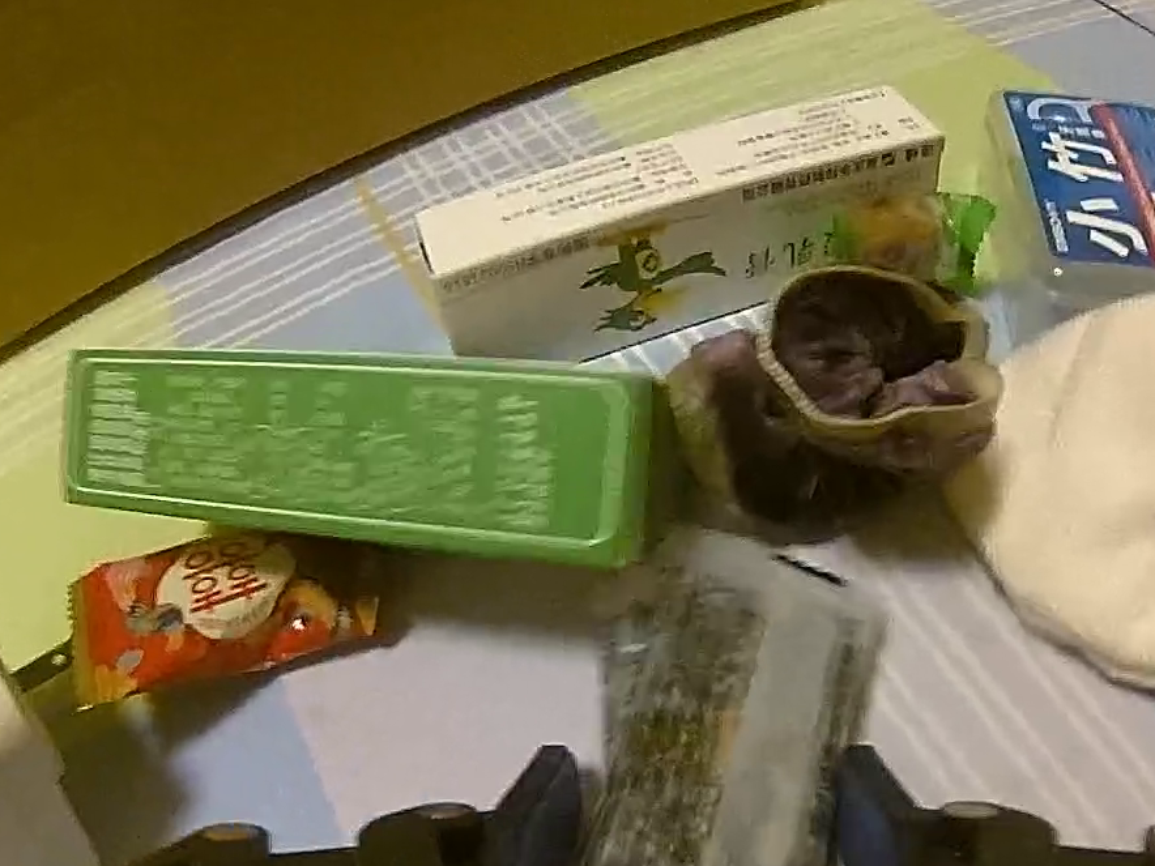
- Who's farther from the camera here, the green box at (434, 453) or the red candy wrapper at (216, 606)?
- The red candy wrapper sits farther back.
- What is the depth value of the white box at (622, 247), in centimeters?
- Maybe 20.8 centimeters.
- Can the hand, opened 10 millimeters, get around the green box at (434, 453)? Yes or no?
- no
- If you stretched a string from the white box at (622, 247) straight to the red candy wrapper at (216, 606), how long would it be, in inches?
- The distance is about 4.5 inches.
